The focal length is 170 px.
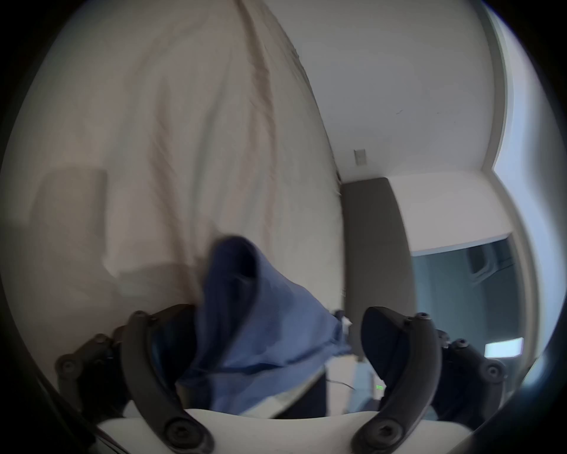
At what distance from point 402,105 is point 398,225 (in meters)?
0.954

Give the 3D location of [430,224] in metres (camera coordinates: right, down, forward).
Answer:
(1.225, -0.026, 1.051)

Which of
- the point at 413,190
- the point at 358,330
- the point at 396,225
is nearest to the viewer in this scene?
the point at 358,330

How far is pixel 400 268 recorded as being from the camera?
94.2cm

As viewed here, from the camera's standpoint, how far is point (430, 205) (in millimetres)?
1130

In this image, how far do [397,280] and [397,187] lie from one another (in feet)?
3.083

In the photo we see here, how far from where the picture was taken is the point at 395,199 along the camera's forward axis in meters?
1.240

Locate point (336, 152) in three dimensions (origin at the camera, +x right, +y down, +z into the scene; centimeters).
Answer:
(46.7, -67.0, 135.6)

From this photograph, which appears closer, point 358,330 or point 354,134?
point 358,330

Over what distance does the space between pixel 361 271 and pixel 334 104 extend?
1227 millimetres

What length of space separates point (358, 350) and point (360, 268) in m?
0.550

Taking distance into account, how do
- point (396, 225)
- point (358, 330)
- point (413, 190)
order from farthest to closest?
point (413, 190), point (396, 225), point (358, 330)

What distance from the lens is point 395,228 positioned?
1107 millimetres

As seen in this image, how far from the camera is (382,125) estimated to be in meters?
1.042

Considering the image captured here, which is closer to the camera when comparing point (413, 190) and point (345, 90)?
point (345, 90)

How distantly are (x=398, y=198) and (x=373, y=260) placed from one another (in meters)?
0.704

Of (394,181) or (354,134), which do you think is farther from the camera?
(394,181)

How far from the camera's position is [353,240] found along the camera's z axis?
3.930 ft

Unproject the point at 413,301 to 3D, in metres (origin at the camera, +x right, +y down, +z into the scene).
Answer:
(0.826, 0.470, 0.796)

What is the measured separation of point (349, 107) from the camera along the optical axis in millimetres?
993

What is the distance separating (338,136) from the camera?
1.226m

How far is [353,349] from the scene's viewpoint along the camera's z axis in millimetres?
806

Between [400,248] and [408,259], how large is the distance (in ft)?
0.341
